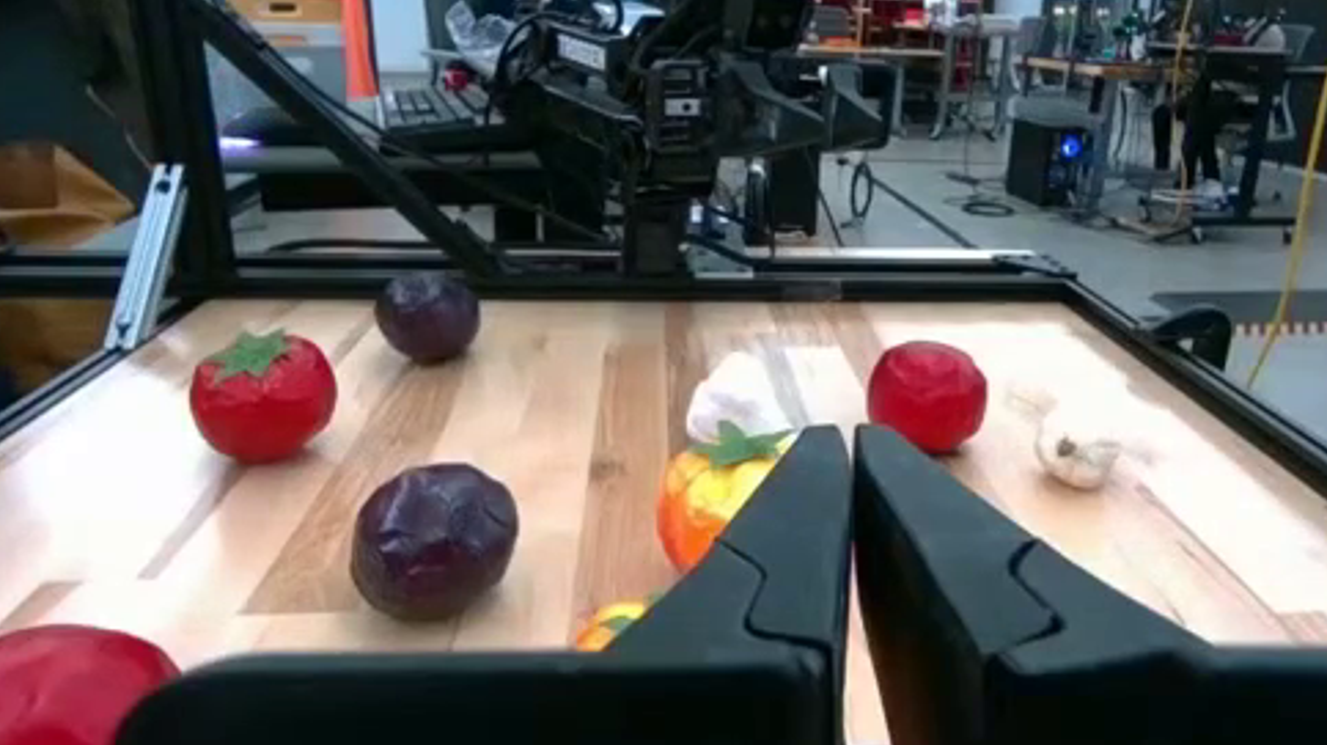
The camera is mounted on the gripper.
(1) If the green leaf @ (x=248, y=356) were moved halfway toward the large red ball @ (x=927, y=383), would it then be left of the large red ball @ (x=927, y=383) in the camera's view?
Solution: Yes.
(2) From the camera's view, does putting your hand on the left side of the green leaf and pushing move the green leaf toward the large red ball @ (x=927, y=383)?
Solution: Yes.
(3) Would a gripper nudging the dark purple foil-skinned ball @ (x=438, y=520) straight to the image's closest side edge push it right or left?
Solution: Left.
